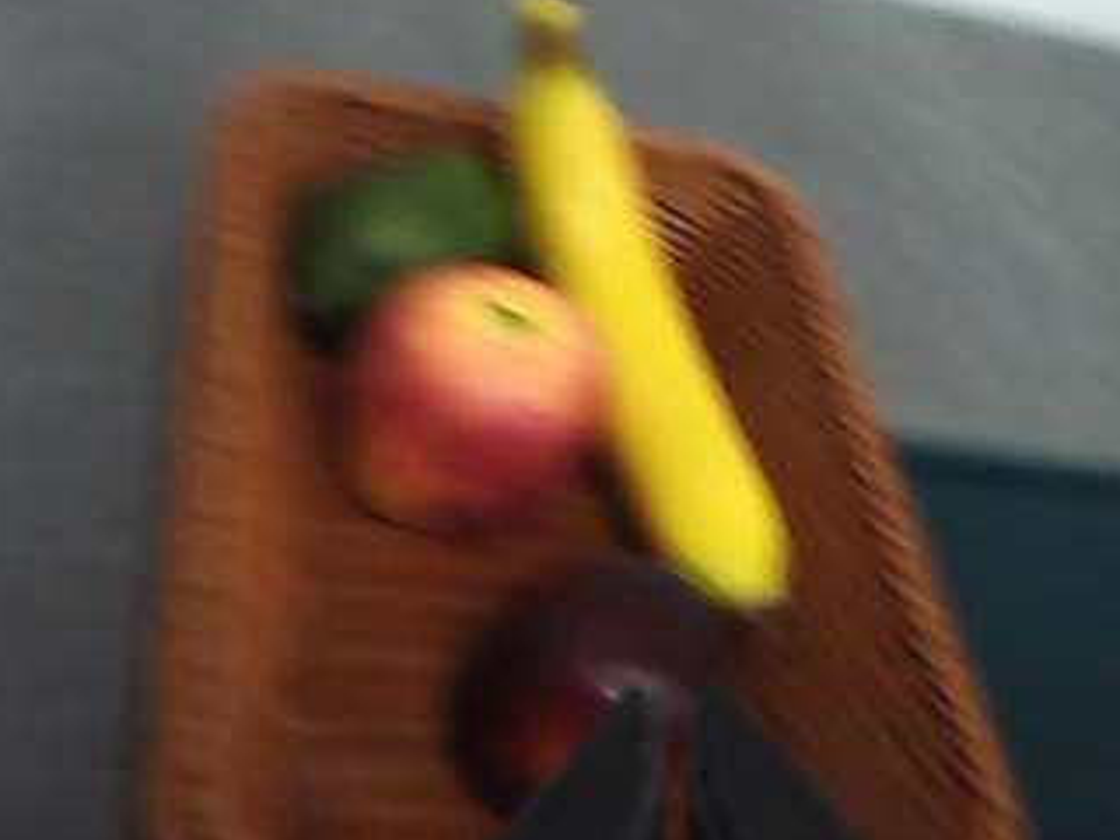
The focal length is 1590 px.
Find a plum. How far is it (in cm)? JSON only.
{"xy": [572, 666], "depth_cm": 35.1}
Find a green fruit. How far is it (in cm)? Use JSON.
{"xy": [404, 225], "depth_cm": 45.5}
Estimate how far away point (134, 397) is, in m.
0.45
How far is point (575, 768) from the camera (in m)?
0.11
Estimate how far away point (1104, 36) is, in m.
0.89
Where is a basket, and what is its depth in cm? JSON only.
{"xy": [246, 701], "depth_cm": 35.0}
